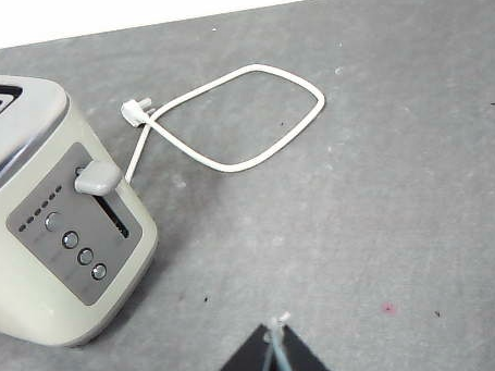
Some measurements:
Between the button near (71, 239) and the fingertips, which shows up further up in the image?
The button near (71, 239).
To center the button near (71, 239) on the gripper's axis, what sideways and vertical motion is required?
Left 15.7 cm, down 6.2 cm.
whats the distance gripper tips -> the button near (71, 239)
Approximately 28.5 cm.
